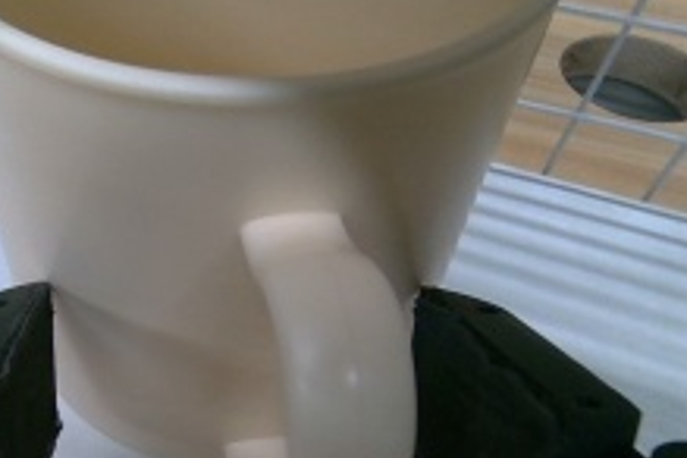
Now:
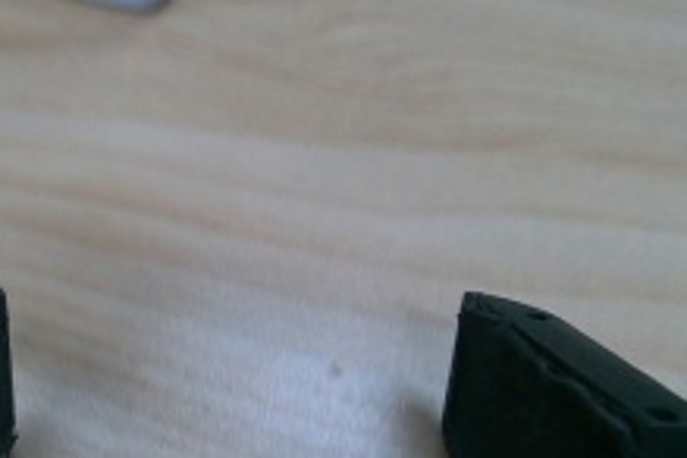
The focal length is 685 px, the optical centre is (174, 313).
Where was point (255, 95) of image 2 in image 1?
out of view
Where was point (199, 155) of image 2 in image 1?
out of view
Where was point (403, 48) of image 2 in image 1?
out of view
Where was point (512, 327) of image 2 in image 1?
on the gripper
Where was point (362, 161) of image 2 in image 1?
out of view
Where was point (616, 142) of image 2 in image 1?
out of view
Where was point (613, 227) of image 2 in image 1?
out of view
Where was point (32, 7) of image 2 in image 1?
out of view
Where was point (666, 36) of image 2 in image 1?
out of view
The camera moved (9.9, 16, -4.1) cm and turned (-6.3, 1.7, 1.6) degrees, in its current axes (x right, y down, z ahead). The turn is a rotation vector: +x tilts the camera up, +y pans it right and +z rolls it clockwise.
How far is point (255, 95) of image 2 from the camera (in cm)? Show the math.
In image 1: out of view, so can't triangulate
Depth: about 14.6 cm
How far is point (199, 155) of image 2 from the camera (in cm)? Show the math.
In image 1: out of view, so can't triangulate
Depth: about 13.9 cm
